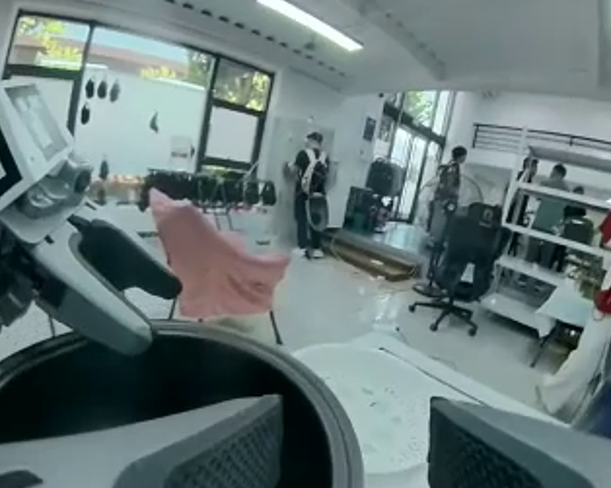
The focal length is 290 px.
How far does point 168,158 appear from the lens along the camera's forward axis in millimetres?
3773

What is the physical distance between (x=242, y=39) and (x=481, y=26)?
297.9cm

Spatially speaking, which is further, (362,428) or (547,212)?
(547,212)

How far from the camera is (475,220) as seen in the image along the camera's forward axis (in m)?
2.04

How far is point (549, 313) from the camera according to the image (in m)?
1.72

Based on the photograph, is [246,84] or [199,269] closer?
[199,269]

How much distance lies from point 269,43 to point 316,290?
3.50 metres

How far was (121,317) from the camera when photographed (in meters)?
0.17

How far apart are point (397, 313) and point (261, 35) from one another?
157.95 inches

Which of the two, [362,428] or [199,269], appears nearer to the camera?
[362,428]

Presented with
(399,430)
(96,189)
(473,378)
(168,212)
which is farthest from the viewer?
(96,189)

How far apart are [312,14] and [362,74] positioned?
7.579ft

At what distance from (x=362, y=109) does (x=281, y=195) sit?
2.33 m

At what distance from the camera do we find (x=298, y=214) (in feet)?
14.21

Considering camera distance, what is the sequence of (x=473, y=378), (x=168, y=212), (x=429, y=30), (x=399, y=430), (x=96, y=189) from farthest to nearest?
(x=96, y=189) > (x=429, y=30) > (x=473, y=378) > (x=168, y=212) > (x=399, y=430)

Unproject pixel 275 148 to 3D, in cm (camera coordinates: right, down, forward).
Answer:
(-46.4, -140.1, 427.1)

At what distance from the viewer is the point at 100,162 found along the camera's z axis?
3.33 m

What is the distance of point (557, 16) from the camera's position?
1.53 m

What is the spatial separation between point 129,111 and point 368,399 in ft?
13.75

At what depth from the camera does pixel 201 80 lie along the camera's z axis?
12.148 ft

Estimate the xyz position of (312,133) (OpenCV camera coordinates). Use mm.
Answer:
(74, -1662, 4279)

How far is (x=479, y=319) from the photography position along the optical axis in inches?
100.95

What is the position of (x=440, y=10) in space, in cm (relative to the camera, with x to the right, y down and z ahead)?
(118.1, -223.5, 216.5)
